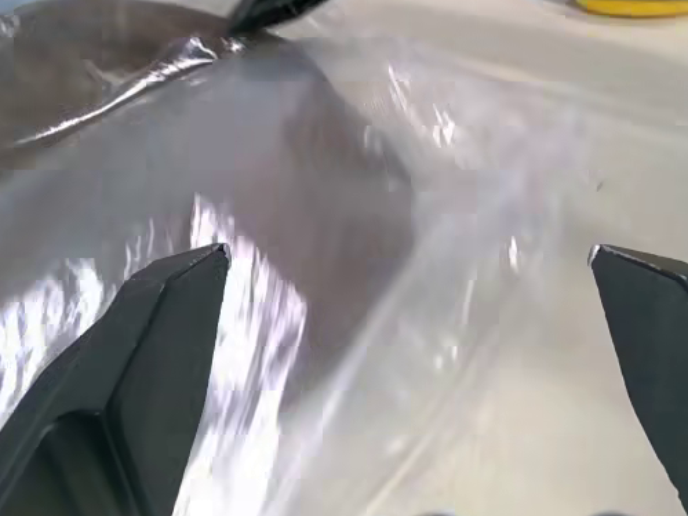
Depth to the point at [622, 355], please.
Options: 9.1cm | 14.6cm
9.1cm

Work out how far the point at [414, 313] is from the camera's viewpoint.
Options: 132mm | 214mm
214mm

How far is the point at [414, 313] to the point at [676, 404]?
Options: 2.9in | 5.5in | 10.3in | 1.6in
5.5in

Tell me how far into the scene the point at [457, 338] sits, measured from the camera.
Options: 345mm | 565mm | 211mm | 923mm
211mm

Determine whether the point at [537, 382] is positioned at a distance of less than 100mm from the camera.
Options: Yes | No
No

